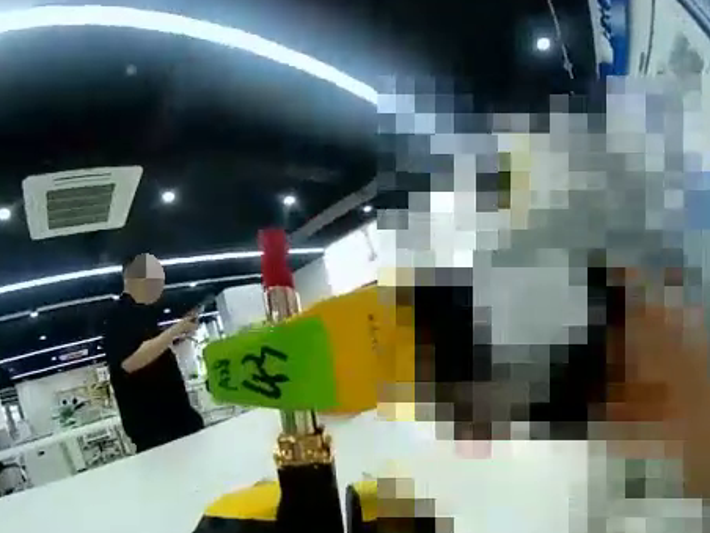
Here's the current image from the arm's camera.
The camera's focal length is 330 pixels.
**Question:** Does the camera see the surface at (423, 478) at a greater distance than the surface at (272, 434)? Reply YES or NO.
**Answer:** NO.

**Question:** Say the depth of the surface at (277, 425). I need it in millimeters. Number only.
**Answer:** 851

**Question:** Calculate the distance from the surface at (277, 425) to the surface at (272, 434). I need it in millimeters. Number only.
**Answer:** 102

